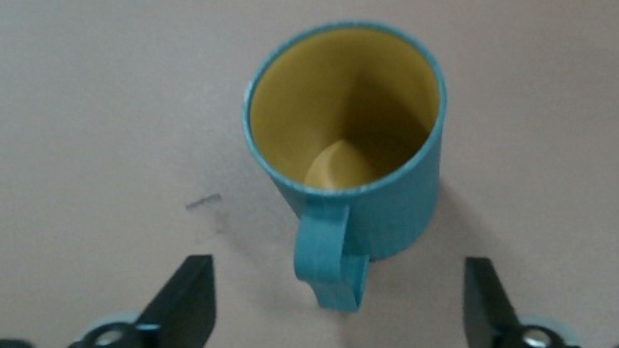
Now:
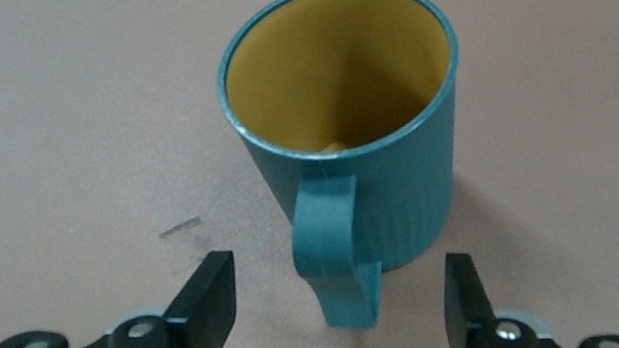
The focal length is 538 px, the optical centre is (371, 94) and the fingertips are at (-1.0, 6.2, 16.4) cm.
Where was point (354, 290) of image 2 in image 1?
[341, 290]
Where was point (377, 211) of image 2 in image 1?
[367, 225]
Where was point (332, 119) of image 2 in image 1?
[340, 121]
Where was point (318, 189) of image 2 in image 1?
[318, 214]
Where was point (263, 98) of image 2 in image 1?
[279, 111]
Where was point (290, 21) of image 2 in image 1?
[308, 52]
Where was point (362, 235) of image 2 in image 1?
[353, 238]
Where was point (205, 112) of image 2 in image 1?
[232, 95]
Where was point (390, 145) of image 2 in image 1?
[380, 186]
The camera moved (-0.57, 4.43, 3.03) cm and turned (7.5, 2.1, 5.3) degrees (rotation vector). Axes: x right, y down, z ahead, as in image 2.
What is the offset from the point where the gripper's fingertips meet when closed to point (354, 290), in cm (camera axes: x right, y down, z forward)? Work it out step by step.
Same point in image 1: (341, 290)
Lens distortion: small
With the camera's turn undone = (341, 290) rotated by (-7.5, -2.1, -5.3) degrees = (342, 378)
Parallax in y = 378 - 290 = 88 px
Pixels from centre = 378 - 94 = 284 px
Depth = (focal length * move down - pixels from centre * move ahead) / parallax = (538 * 4.43 - 284 * 3.03) / 88 = (2383.34 - 860.52) / 88 = 1522.82 / 88 = 17.3 cm
Right of the camera = (x - centre x) * depth / focal length = (354 - 371) * 17.3 / 538 = -0.5 cm
Down from the camera = (y - centre y) * depth / focal length = (290 - 94) * 17.3 / 538 = 6.3 cm
Offset = (right, down, depth) - fingertips = (-0.5, 6.3, 17.3) - (-1.0, 6.2, 16.4) = (0.5, 0.1, 0.9) cm
Between the fingers? maybe
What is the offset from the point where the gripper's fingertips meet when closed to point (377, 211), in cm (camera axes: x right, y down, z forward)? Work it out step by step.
Same point in image 1: (367, 225)
Lens distortion: small
With the camera's turn undone = (367, 225) rotated by (-7.5, -2.1, -5.3) degrees = (363, 303)
Parallax in y = 303 - 211 = 92 px
Pixels from centre = 303 - 94 = 209 px
Depth = (focal length * move down - pixels from centre * move ahead) / parallax = (538 * 4.43 - 209 * 3.03) / 92 = (2383.34 - 633.27) / 92 = 1750.07 / 92 = 19.0 cm
Right of the camera = (x - centre x) * depth / focal length = (377 - 371) * 19.0 / 538 = 0.2 cm
Down from the camera = (y - centre y) * depth / focal length = (211 - 94) * 19.0 / 538 = 4.1 cm
Offset = (right, down, depth) - fingertips = (0.2, 4.1, 19.0) - (-1.0, 6.2, 16.4) = (1.2, -2.1, 2.6) cm
Between the fingers? no
